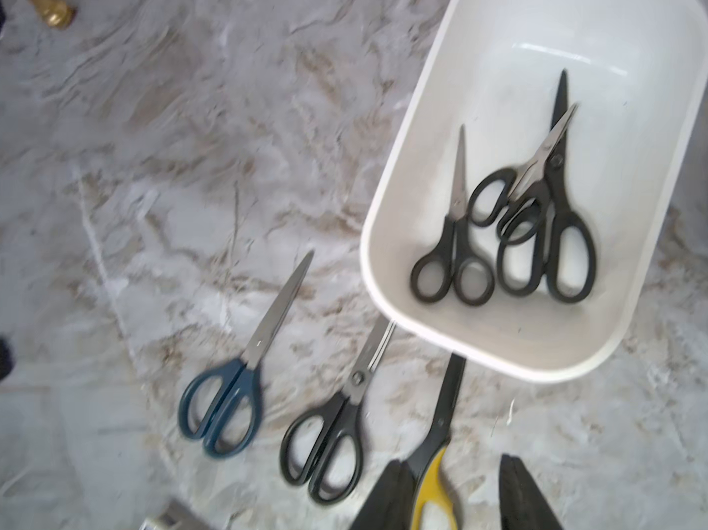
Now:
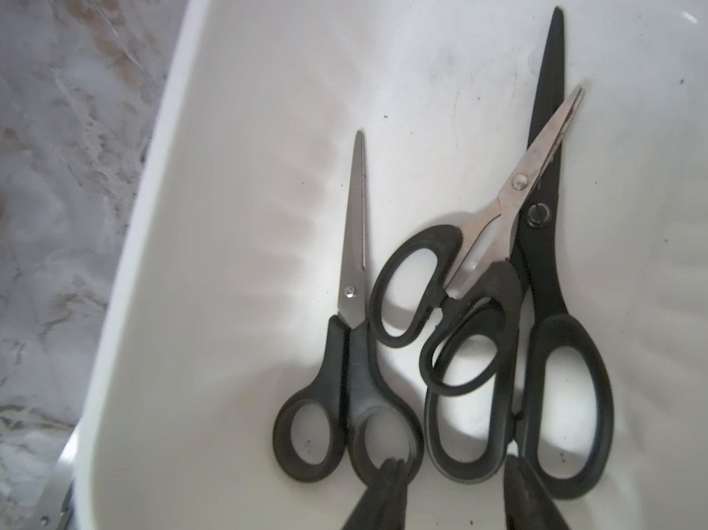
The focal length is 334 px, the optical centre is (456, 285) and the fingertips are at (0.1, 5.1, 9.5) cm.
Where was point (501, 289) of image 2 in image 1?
[538, 195]
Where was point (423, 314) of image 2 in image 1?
[497, 210]
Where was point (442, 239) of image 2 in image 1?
[506, 174]
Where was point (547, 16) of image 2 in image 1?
[558, 73]
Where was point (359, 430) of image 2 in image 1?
[458, 275]
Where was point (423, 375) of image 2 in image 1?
[496, 240]
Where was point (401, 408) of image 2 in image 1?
[483, 261]
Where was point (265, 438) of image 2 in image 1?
[406, 281]
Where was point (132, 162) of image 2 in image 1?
[331, 141]
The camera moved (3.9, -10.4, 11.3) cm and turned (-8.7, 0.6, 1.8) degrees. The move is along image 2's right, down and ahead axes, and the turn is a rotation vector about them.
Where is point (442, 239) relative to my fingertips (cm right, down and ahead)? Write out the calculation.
In image 1: (506, 174)
Lens distortion: small, but non-square pixels can throw off triangulation
Estimated depth: about 13.5 cm
Right of the camera = (x - centre x) * depth / focal length = (442 - 456) * 13.5 / 334 = -0.6 cm
Down from the camera = (y - centre y) * depth / focal length = (239 - 285) * 13.5 / 334 = -1.9 cm
Offset = (right, down, depth) - fingertips = (-0.6, -1.9, 13.5) - (0.1, 5.1, 9.5) = (-0.7, -7.0, 4.0) cm
Between the fingers? no
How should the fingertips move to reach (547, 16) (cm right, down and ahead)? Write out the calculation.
In image 1: (558, 73)
Lens distortion: small, but non-square pixels can throw off triangulation
Estimated depth: about 13.2 cm
Right of the camera: about 3.6 cm
Down from the camera: about -9.9 cm
Offset = (right, down, depth) - fingertips = (3.6, -9.9, 13.2) - (0.1, 5.1, 9.5) = (3.5, -15.0, 3.7) cm
Between the fingers? no
